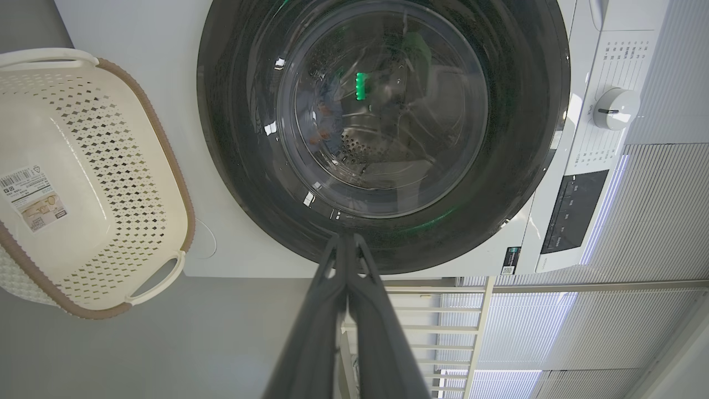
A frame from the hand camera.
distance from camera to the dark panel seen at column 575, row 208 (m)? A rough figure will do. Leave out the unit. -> 0.39
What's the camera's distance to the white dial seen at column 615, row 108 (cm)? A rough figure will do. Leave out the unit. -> 32
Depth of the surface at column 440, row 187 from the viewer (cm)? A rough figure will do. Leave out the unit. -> 41
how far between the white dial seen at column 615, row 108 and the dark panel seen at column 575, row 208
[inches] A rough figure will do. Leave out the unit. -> 6
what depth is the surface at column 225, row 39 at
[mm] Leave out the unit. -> 309
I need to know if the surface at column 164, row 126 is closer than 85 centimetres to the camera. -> Yes
